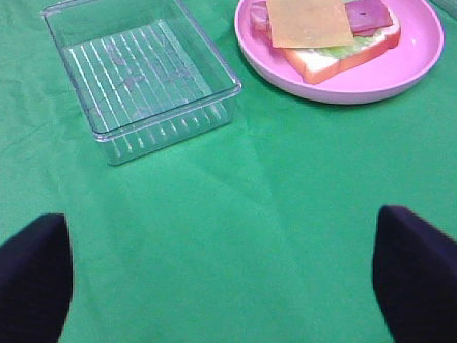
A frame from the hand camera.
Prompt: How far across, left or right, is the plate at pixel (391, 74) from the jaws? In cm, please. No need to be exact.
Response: 18cm to the right

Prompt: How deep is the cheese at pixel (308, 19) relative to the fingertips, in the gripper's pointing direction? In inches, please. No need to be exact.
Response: 17in

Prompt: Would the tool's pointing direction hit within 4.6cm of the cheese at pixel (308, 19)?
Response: no

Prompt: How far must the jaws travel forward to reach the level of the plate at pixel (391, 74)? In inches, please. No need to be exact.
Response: 15in

